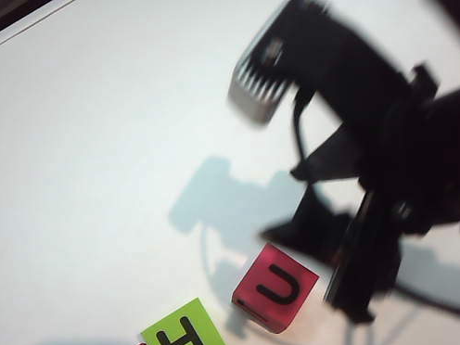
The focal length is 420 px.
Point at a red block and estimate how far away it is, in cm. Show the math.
Location: (271, 292)
Endpoints: (247, 271), (300, 307)
Span in pixels = √((300 − 247)² + (307 − 271)²) = 64 px
Actual span ≈ 4.9 cm
Depth = focal length × actual span ÷ span in pixels = 420 × 4.9 ÷ 64 = 32.2 cm
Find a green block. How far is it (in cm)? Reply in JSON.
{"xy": [185, 342], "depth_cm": 31.9}
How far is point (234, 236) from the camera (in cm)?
39.8
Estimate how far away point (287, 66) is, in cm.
19.2
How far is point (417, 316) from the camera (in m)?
0.383
